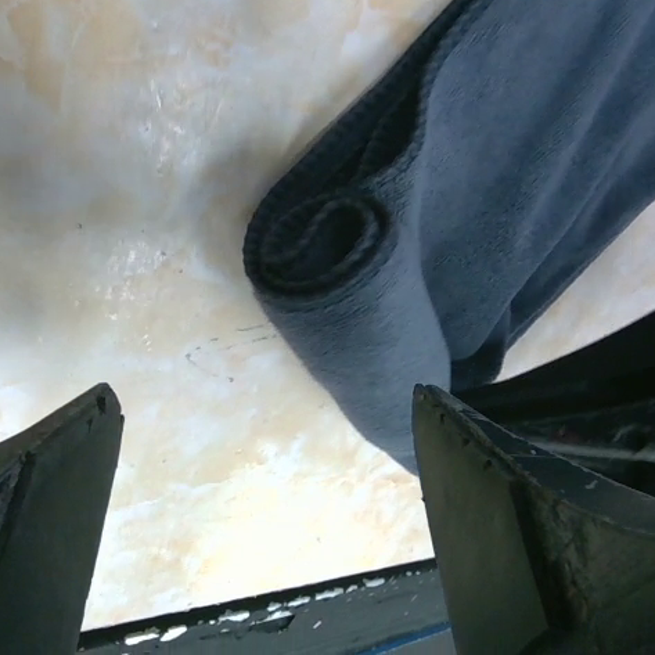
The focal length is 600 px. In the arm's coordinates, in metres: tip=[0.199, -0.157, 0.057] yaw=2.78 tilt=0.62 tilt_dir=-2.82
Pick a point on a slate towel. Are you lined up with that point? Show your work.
Slate towel: pixel (499, 198)
Where the gripper would land, going straight down: (186, 317)
Offset right in the picture ~ 0.118 m
Offset up in the picture ~ 0.024 m
Picture right, in the arm's axes = (cos(yaw), sin(yaw)) = (cos(2.78), sin(2.78)) = (-0.935, 0.354)
Picture up, in the arm's axes = (-sin(yaw), cos(yaw)) = (-0.354, -0.935)
Move = offset right * picture right + offset up * picture up = 0.118 * (-0.935, 0.354) + 0.024 * (-0.354, -0.935) = (-0.119, 0.019) m
New position = tip + move = (0.199, -0.157) + (-0.119, 0.019) = (0.080, -0.138) m
Length of the move = sqrt((-0.119)**2 + 0.019**2) = 0.121 m
Lined up (within 0.02 m)? 0.121 >= 0.02, so no
